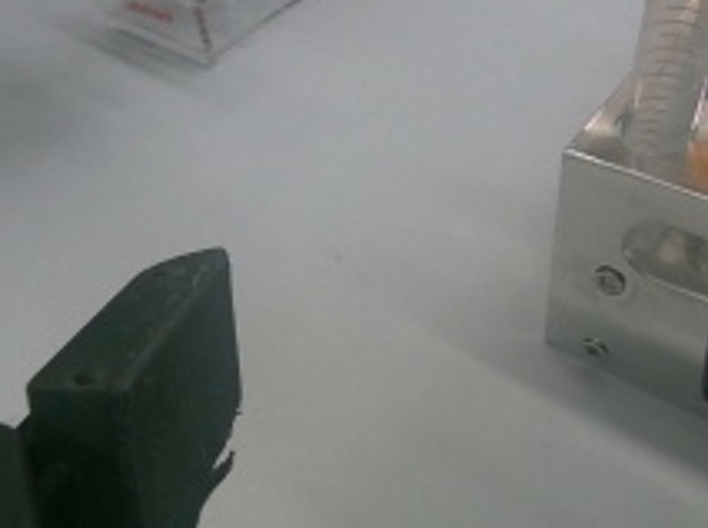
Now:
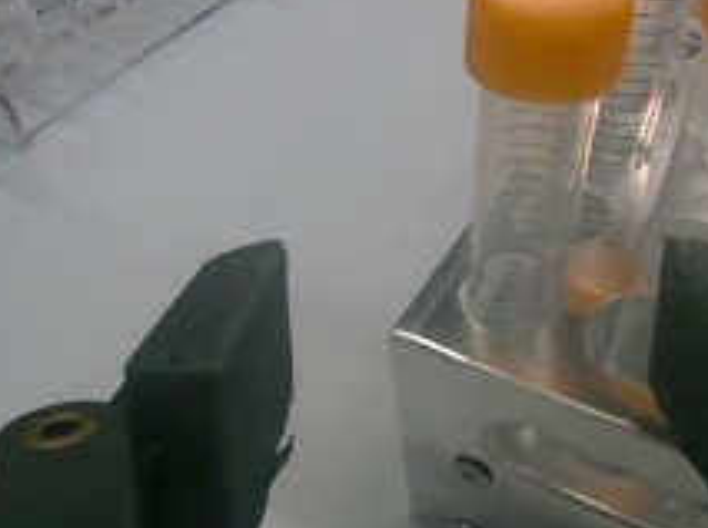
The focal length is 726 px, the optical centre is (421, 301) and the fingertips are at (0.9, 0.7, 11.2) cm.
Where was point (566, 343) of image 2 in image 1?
[701, 161]
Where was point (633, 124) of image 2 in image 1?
out of view
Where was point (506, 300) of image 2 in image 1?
[657, 126]
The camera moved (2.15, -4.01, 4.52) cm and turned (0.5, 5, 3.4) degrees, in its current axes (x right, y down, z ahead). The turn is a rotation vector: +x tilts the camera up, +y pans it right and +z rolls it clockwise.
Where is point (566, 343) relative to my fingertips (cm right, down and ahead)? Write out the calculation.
Same point in image 1: (701, 161)
Lens distortion: small
Corrected for the turn = (701, 161) rotated by (-0.5, -5, -3.4) degrees = (622, 157)
Parallax in y = 157 - 343 = -186 px
Pixels from centre = 157 - 301 = -144 px
Depth = (focal length * move down - pixels from centre * move ahead) / parallax = (726 * (-4.01) - (-144) * 4.52) / (-186) = (-2911.26 - (-650.88)) / (-186) = -2260.38 / (-186) = 12.2 cm
Right of the camera = (x - centre x) * depth / focal length = (566 - 421) * 12.2 / 726 = 2.4 cm
Down from the camera = (y - centre y) * depth / focal length = (343 - 301) * 12.2 / 726 = 0.7 cm
Offset = (right, down, depth) - fingertips = (2.4, 0.7, 12.2) - (0.9, 0.7, 11.2) = (1.5, 0.0, 1.0) cm
Would closing now pinch that exact spot? maybe
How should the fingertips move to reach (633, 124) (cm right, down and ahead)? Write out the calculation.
Same point in image 1: out of view, so can't triangulate
Depth ≈ 14.1 cm
Right of the camera = (x - centre x) * depth / focal length = (633 - 421) * 14.1 / 726 = 4.1 cm
Down from the camera = (y - centre y) * depth / focal length = (124 - 301) * 14.1 / 726 = -3.4 cm
Offset = (right, down, depth) - fingertips = (4.1, -3.4, 14.1) - (0.9, 0.7, 11.2) = (3.2, -4.1, 2.9) cm
Would closing now pinch that exact spot? no
